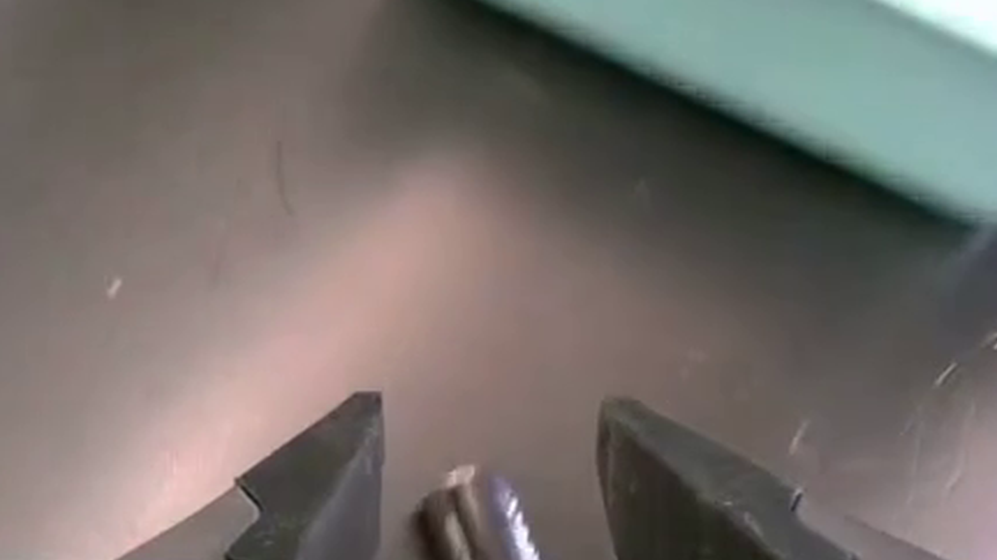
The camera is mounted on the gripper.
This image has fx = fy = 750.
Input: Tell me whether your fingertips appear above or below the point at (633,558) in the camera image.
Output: above
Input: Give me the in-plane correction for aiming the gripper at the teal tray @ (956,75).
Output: right 4.4 inches, up 1.9 inches
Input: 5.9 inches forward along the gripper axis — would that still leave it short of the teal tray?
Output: no
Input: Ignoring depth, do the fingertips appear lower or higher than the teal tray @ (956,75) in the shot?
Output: lower
